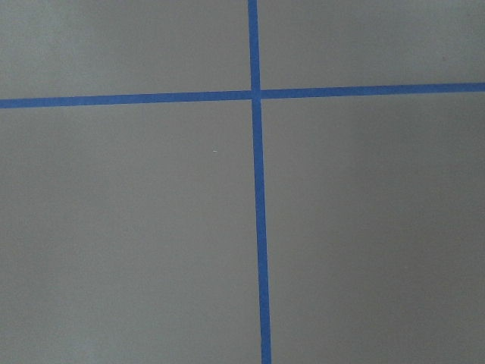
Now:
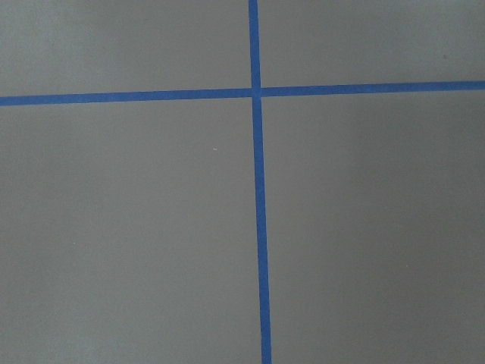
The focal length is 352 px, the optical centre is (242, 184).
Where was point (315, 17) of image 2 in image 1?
[315, 19]
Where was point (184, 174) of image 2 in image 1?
[184, 176]
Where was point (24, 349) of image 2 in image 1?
[25, 350]
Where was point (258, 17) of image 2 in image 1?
[257, 19]
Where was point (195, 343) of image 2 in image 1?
[195, 344]
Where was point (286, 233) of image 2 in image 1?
[286, 234]
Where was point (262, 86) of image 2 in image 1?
[262, 88]
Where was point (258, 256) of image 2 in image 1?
[257, 258]
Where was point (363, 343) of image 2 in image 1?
[363, 345]
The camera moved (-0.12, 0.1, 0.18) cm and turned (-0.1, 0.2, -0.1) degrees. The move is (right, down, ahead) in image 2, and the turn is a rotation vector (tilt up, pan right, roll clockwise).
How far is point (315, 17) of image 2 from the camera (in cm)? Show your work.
Same point in image 1: (315, 19)
Lens distortion: small
With the camera's turn undone = (315, 19) rotated by (0.1, -0.2, 0.1) degrees = (314, 18)
Shift in x = 314 - 315 = -1 px, too small to triangulate
Estimated depth ~ 38.1 cm
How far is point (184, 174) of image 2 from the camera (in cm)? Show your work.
Same point in image 1: (184, 176)
Lens distortion: small
With the camera's turn undone = (184, 176) rotated by (0.1, -0.2, 0.1) degrees = (183, 175)
Shift in x = 183 - 184 = -1 px, too small to triangulate
Estimated depth ~ 37.1 cm
